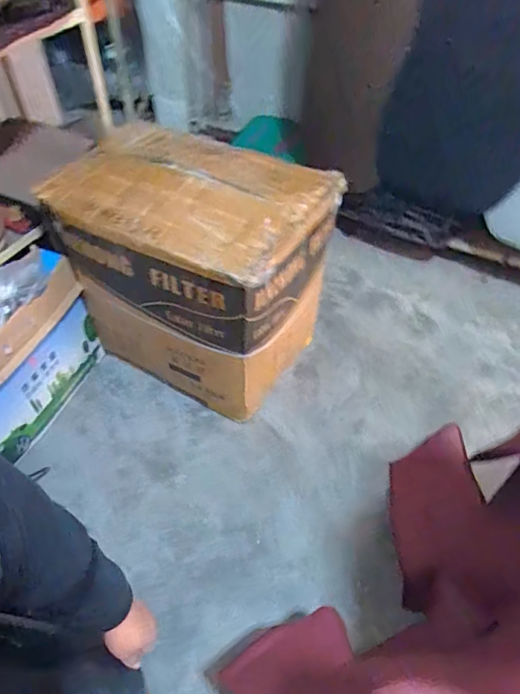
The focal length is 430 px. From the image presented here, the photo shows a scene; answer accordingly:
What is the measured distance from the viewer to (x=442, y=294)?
193.2 centimetres

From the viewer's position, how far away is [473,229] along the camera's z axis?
1.86 m

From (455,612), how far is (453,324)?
1178 millimetres

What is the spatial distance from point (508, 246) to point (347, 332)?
692 millimetres

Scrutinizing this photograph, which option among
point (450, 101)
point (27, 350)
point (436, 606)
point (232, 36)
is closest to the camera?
point (436, 606)

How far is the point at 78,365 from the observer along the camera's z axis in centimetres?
146.2

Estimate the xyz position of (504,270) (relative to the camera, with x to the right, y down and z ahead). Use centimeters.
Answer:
(96.7, -27.6, 189.2)

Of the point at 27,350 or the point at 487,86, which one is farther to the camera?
the point at 487,86

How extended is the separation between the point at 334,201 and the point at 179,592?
3.779 ft

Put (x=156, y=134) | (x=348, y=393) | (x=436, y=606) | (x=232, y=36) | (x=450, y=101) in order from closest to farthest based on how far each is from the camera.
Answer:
(x=436, y=606), (x=156, y=134), (x=348, y=393), (x=450, y=101), (x=232, y=36)

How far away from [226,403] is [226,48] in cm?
195.8

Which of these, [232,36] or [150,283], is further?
[232,36]

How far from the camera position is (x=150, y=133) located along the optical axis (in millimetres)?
1427

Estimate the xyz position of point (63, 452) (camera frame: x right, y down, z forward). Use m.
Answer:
(-0.650, 0.353, 1.340)

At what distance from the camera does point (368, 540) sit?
3.909 ft

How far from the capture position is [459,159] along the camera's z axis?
1817 mm

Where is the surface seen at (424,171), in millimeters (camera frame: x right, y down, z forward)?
(624, -646, 1886)

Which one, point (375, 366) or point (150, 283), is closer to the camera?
point (150, 283)

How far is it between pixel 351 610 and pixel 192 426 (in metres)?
0.74

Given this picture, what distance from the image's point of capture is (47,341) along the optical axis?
4.293ft

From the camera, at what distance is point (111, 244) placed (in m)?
1.15

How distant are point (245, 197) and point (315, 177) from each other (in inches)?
8.02

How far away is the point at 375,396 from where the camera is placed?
1567 millimetres
